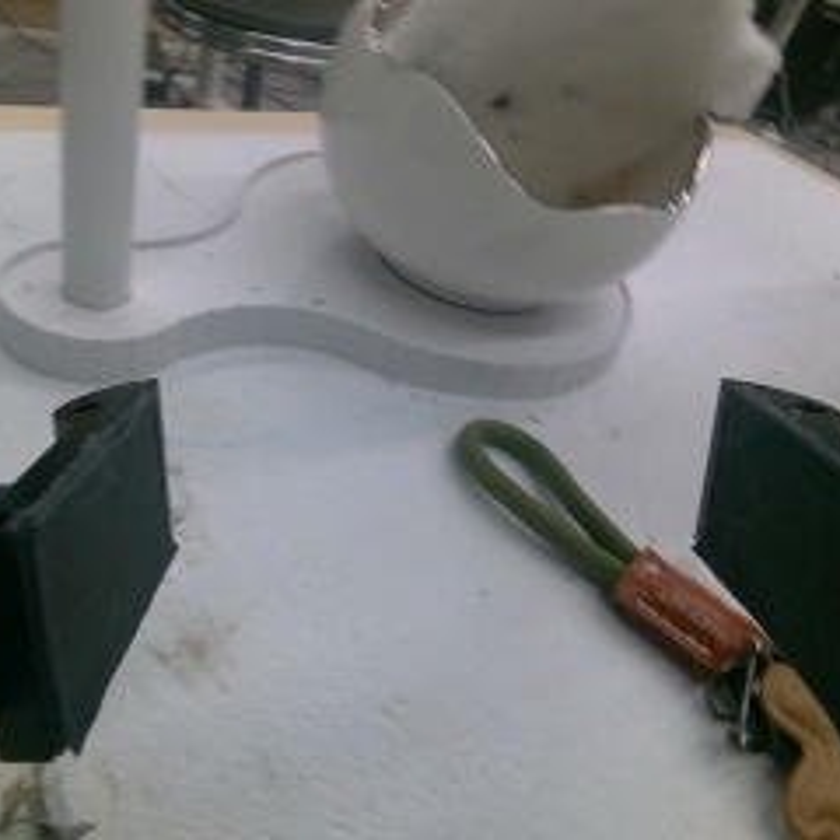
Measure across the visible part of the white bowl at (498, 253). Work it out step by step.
Actual span ~ 12.1 cm
Edges: (322, 120), (662, 238)
Span in pixels = sqrt((662 - 322)**2 + (238 - 120)**2) = 360 px
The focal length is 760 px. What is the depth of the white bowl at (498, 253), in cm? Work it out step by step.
Depth = focal length * actual span / span in pixels = 760 * 12.1 / 360 = 25.5 cm
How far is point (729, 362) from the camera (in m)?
0.337
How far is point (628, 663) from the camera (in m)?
0.194
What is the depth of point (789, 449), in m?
0.089
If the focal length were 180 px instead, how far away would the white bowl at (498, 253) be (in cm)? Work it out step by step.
Depth = focal length * actual span / span in pixels = 180 * 12.1 / 360 = 6.0 cm
